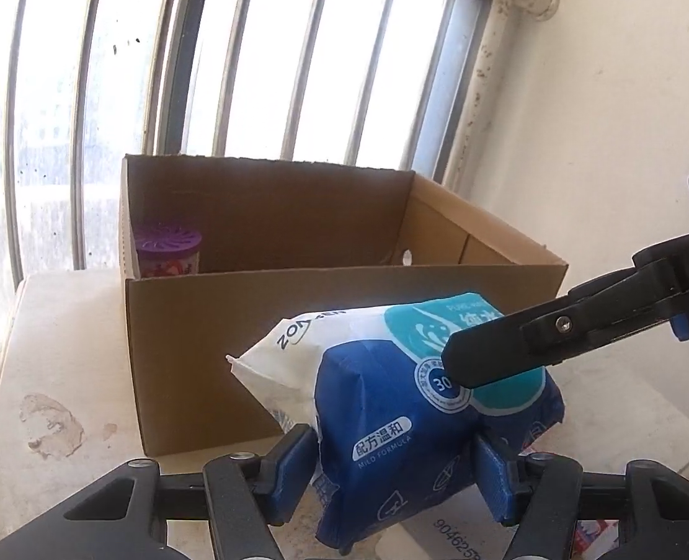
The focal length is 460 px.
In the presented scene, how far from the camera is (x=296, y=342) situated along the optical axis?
0.14m

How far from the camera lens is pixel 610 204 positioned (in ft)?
2.21

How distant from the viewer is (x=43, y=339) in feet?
0.98

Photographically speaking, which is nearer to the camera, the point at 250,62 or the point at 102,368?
the point at 102,368

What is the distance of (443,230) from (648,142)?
46.3 cm

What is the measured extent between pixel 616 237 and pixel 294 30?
0.62 m

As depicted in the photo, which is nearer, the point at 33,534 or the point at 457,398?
the point at 33,534

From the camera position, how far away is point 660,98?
0.56 m

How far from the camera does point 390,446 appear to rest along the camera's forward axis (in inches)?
4.55

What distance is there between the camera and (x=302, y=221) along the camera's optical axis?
15.72 inches

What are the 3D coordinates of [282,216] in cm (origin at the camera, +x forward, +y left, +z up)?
(38.8, 5.3, 5.4)

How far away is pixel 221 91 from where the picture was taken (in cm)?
63.0

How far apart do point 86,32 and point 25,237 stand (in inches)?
12.59

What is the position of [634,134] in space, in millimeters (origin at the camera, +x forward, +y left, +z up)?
(616, -460, 248)

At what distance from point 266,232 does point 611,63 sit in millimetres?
657

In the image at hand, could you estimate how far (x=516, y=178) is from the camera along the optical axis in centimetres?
84.9
